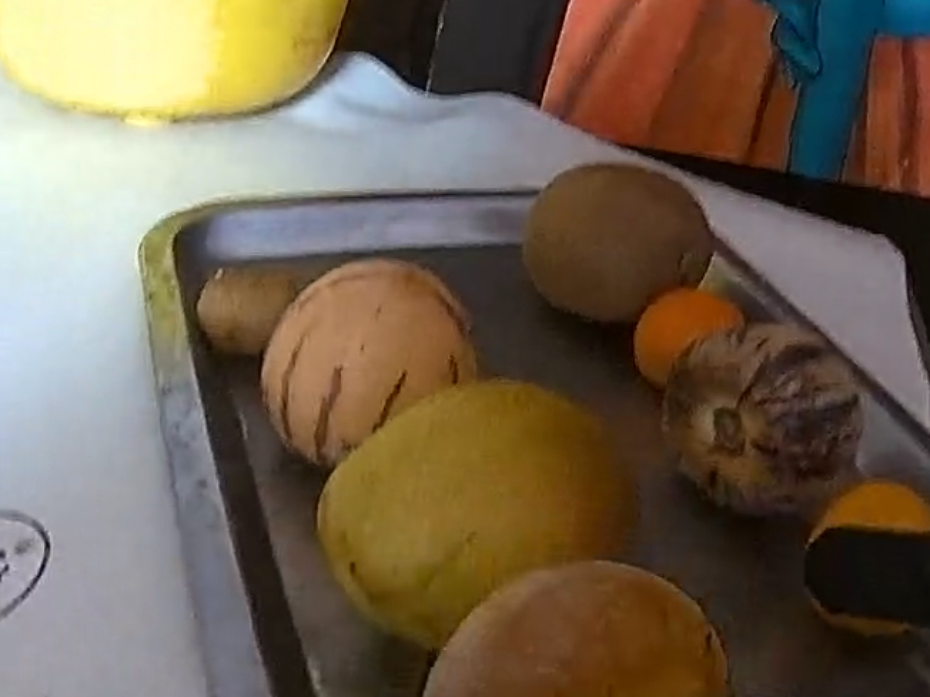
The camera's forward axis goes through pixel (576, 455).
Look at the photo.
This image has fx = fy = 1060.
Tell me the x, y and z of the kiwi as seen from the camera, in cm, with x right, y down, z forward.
(1.1, -7.1, 31.7)
